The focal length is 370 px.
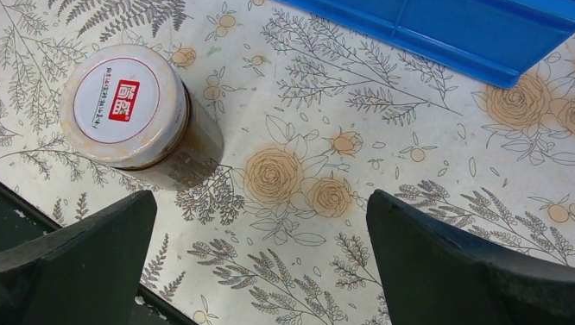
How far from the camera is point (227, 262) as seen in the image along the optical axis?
0.247 m

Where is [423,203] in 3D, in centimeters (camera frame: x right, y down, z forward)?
(8.7, 2.6, 24.8)

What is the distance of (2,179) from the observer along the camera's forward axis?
0.270 meters

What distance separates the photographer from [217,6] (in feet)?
0.954

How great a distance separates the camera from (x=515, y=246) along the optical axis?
0.239 m

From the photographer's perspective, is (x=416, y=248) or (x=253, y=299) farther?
(x=253, y=299)

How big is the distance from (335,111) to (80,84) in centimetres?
16.2

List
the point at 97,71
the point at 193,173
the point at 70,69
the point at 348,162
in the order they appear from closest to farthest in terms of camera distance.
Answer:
the point at 97,71 → the point at 193,173 → the point at 348,162 → the point at 70,69

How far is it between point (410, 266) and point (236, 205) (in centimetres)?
16.2

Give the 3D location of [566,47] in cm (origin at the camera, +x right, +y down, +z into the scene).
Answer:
(19.1, -7.9, 26.5)

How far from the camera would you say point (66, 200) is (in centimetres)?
26.3

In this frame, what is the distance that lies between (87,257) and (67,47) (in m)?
0.266

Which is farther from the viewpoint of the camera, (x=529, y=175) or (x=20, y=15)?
(x=20, y=15)

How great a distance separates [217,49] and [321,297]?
7.59 inches

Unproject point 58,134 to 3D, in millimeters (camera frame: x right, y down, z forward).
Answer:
(-177, -21, 275)

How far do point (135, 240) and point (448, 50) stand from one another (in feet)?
0.733

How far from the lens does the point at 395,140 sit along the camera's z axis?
25.8cm

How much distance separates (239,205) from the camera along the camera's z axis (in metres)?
0.254

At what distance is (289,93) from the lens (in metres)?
0.270

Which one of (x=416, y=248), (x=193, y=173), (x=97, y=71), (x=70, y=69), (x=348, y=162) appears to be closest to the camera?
(x=416, y=248)

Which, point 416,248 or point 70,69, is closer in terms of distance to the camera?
point 416,248

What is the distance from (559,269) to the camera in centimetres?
7.7

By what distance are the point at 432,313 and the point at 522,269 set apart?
1.16 inches
